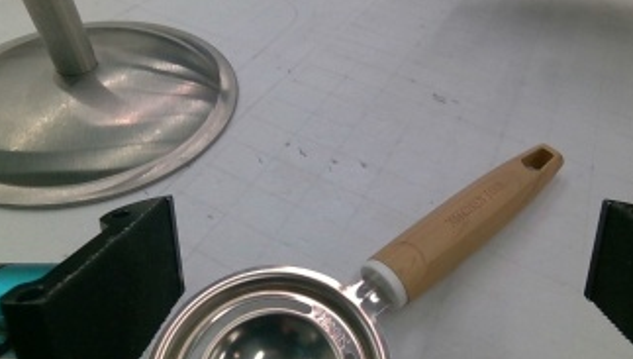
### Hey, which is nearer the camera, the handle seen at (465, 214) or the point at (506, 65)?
the handle seen at (465, 214)

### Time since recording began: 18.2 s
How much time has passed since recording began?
18.2 s

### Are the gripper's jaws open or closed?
The gripper's jaws are open, with a wide gap between them.

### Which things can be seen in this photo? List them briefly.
metal utensil with wooden-looking handle, round metal base with post, black gripper jaws, teal object

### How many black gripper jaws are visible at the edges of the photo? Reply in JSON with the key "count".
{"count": 2}

